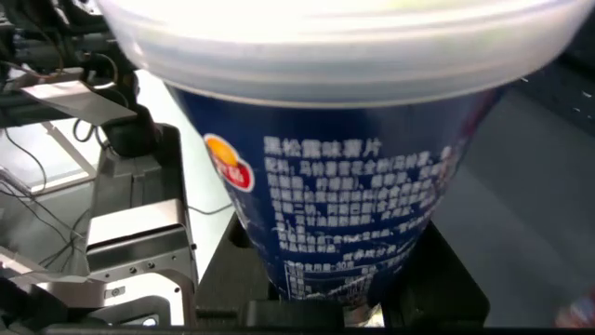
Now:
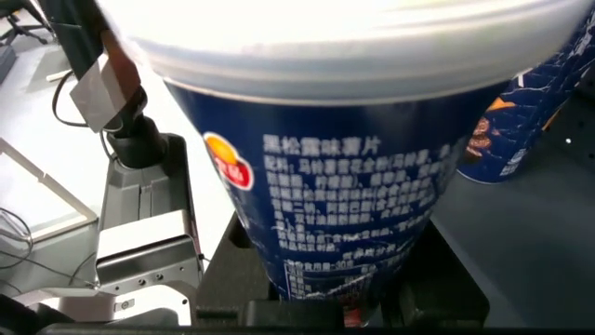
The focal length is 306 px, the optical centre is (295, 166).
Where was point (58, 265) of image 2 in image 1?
[60, 214]
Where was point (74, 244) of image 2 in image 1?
[75, 198]
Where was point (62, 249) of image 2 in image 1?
[65, 201]
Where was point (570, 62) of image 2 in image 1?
out of view
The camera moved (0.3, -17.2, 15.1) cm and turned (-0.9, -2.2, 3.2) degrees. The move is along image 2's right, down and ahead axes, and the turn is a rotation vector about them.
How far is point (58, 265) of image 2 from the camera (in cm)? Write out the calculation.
In image 1: (60, 214)
Lens distortion: small
Corrected for the turn = (60, 214) rotated by (0.9, 2.2, -3.2) degrees = (82, 220)
Shift in y = 220 - 265 = -45 px
Pixels from centre = 220 - 166 = 54 px
Depth = (focal length · move down - pixels from centre · move ahead) / shift = (306 · (-17.2) - 54 · 15.1) / (-45) = (-5263.2 - 815.4) / (-45) = -6078.6 / (-45) = 135.1 cm
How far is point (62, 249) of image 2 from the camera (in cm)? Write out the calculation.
In image 1: (65, 201)
Lens distortion: small
Corrected for the turn = (65, 201) rotated by (0.9, 2.2, -3.2) degrees = (85, 207)
Shift in y = 207 - 249 = -42 px
Pixels from centre = 207 - 166 = 41 px
Depth = (focal length · move down - pixels from centre · move ahead) / shift = (306 · (-17.2) - 41 · 15.1) / (-42) = (-5263.2 - 619.1) / (-42) = -5882.3 / (-42) = 140.1 cm
